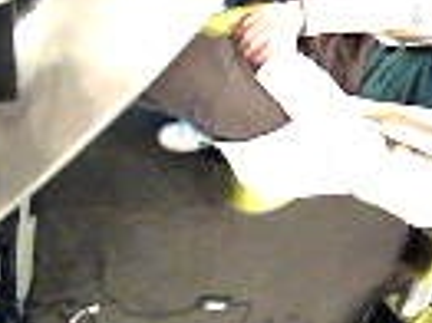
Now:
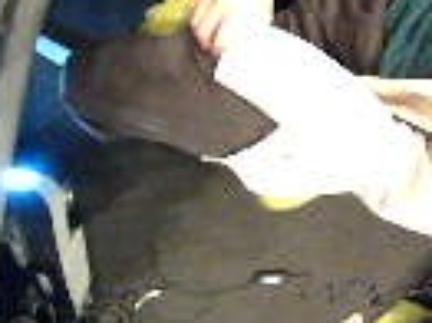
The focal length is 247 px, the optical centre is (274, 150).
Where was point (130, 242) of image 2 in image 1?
[78, 247]
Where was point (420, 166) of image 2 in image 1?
[383, 158]
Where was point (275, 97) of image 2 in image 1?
[295, 100]
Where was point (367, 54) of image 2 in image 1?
[354, 84]
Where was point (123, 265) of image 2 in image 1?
[66, 273]
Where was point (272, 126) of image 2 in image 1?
[285, 120]
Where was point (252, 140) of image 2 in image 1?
[267, 129]
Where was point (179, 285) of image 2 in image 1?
[122, 303]
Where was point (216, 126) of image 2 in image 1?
[243, 116]
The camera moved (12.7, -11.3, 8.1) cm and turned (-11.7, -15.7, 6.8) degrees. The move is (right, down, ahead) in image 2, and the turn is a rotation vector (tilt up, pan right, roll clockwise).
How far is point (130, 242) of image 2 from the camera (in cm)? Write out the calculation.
Match in image 1: (78, 247)
Lens distortion: too large to triangulate
Depth by eye ≈ 88.9 cm
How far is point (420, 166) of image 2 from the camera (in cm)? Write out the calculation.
Match in image 1: (383, 158)
Lens distortion: too large to triangulate
Depth by eye ≈ 26.4 cm
